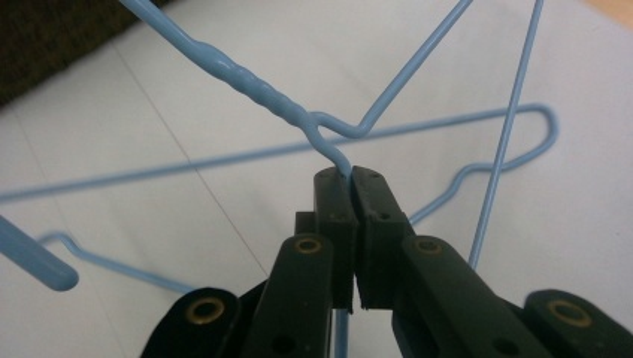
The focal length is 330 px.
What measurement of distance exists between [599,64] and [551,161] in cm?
8.4

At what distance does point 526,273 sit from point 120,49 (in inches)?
13.05

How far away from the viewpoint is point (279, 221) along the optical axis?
204 mm

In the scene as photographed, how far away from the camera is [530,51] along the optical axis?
0.747ft

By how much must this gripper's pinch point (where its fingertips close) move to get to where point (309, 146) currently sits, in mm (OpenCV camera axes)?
(-13, -28, 107)

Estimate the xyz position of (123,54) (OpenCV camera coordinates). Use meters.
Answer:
(-0.157, -0.101, 0.263)

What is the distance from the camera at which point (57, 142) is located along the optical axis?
9.45 inches

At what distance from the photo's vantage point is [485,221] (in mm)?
191

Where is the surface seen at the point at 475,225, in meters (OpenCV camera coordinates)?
(0.094, 0.028, 0.191)

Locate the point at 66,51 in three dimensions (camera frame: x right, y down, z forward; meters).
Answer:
(-0.195, -0.099, 0.252)

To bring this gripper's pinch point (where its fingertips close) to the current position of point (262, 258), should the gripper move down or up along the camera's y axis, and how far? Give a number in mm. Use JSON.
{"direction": "down", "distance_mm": 42}

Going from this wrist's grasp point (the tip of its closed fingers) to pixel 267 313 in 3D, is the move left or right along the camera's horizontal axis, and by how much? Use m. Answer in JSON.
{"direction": "left", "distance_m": 0.016}

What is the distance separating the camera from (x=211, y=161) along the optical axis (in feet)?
0.730

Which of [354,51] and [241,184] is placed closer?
[241,184]

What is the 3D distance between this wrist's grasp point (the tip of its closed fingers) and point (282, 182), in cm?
10.5

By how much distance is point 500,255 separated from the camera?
0.184 m

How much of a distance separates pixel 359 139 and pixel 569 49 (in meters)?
0.162

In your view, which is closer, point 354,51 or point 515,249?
point 515,249

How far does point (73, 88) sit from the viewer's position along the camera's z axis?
0.839ft

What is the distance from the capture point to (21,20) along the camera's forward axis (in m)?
0.222

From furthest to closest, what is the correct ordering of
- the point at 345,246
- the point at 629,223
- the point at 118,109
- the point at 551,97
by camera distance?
the point at 118,109 > the point at 551,97 > the point at 629,223 > the point at 345,246

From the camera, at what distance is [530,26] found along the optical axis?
23.5 centimetres

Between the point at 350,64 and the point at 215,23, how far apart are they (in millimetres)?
119

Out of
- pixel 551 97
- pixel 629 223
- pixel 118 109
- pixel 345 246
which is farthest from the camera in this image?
pixel 118 109

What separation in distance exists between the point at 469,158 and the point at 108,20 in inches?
11.37

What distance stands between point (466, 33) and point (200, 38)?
20.6 cm

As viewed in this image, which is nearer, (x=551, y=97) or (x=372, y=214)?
(x=372, y=214)
